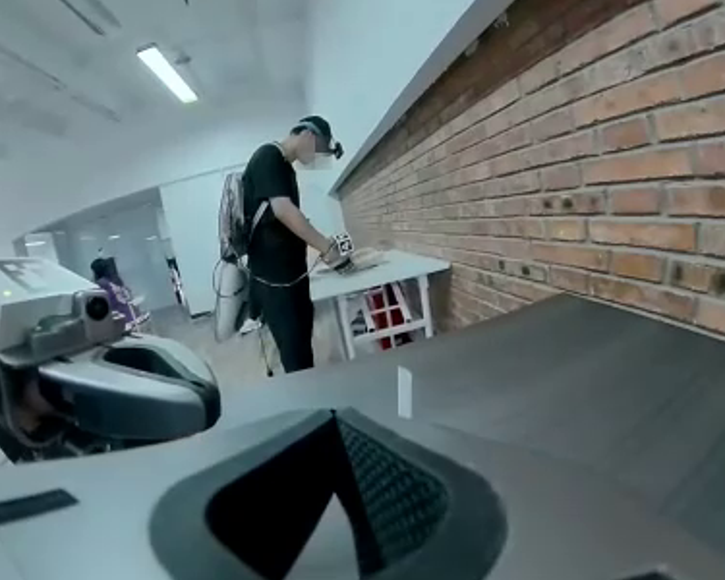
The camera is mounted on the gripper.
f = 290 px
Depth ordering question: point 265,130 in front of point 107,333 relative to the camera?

no

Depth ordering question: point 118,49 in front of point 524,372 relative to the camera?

no

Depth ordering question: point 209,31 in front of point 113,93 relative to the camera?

yes

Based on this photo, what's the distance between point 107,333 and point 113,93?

466 cm

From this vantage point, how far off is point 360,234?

313 cm

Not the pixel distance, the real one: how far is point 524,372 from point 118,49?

401 cm

